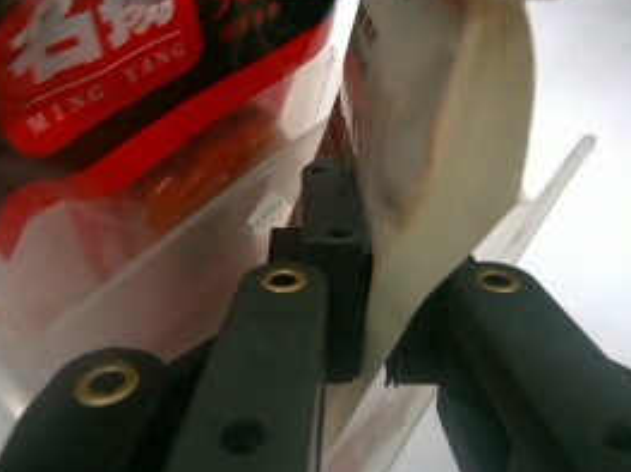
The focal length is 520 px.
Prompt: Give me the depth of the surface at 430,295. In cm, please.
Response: I'd say 8.5 cm.

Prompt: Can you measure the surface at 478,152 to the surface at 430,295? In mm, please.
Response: It comes to 26 mm.

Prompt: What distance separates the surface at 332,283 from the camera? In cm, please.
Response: Its depth is about 8.5 cm.

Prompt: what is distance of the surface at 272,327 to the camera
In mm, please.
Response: Approximately 69 mm.

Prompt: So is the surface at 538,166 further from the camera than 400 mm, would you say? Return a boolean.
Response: False

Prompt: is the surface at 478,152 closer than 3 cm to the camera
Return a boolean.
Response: False

